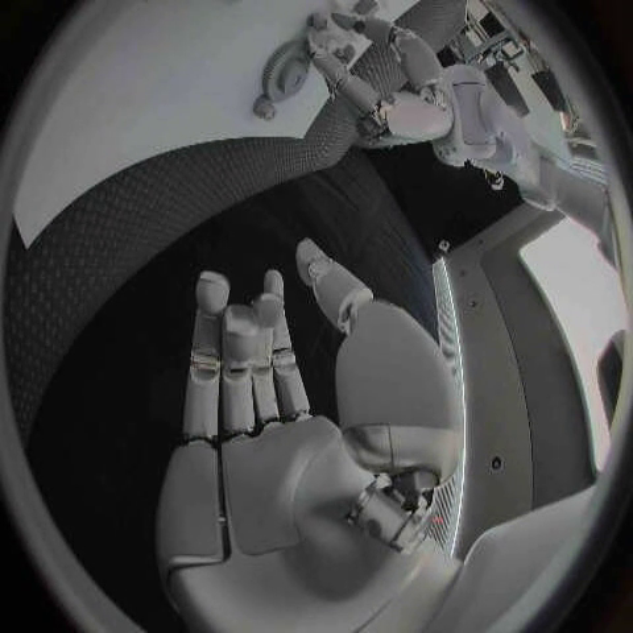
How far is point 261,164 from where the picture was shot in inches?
9.97

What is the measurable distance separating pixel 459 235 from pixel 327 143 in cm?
273.8

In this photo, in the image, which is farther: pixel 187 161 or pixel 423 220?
pixel 423 220

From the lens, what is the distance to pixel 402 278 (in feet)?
5.418

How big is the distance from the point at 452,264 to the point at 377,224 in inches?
62.13

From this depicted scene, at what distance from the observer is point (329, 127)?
0.324 metres

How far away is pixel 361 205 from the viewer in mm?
1455

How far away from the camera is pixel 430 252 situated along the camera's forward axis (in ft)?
7.816

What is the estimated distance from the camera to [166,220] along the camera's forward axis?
0.158m

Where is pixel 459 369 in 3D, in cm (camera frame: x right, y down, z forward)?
(162.8, 47.0, 151.7)

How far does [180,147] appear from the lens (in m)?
0.104

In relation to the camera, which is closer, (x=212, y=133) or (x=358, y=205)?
(x=212, y=133)

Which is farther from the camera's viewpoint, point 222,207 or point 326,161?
point 326,161

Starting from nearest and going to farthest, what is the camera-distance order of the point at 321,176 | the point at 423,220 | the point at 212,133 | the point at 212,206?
the point at 212,133, the point at 212,206, the point at 321,176, the point at 423,220

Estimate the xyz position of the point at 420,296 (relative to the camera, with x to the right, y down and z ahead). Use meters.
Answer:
(1.270, -0.191, 1.847)

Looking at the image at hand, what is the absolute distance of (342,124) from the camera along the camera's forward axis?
0.359 metres

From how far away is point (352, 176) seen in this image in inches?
58.15

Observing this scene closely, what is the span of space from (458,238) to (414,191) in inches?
35.64

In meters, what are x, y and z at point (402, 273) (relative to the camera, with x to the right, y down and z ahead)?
(0.943, -0.353, 1.671)

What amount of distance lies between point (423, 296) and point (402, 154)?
4.761 feet

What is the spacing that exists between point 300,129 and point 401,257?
179.3 centimetres

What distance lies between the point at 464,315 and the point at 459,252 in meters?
0.905

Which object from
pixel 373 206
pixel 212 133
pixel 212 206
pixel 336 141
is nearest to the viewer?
pixel 212 133
